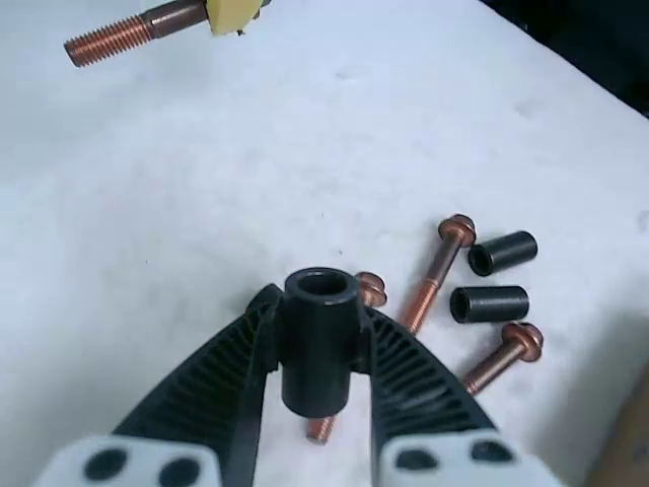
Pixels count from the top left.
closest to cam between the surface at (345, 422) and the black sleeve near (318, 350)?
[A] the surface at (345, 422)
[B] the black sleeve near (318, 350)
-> B
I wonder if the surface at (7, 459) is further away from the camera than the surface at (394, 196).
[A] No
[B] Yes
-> A
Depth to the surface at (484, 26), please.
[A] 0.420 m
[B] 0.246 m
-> A
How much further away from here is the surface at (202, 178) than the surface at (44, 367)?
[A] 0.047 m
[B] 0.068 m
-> B
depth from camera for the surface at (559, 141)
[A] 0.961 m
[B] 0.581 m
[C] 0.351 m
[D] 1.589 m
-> C
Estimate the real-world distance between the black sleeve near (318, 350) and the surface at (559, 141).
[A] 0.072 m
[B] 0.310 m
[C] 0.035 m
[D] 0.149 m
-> B
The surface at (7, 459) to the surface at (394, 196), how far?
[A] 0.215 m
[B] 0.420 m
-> A
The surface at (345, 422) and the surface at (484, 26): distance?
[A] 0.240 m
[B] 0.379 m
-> B
